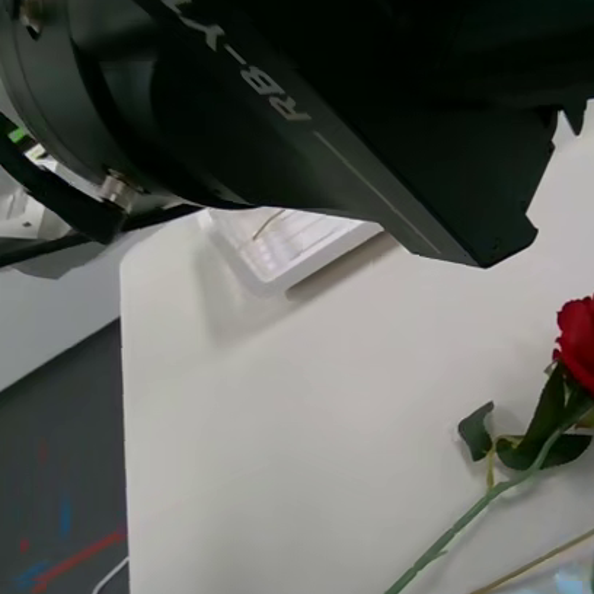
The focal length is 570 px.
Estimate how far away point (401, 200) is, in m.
0.115
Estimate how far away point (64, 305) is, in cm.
248.0
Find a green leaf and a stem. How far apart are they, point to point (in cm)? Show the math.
Green leaf: at (473, 430), depth ≈ 38.8 cm
Stem: at (436, 549), depth ≈ 35.5 cm
Offset across the image ≈ 7.6 cm
Depth offset = 38.8 − 35.5 = 3.3 cm
Straight-line distance = √(offset across the image² + depth offset²) = √(7.6² + 3.3²) = 8.3 cm
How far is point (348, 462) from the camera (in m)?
0.435
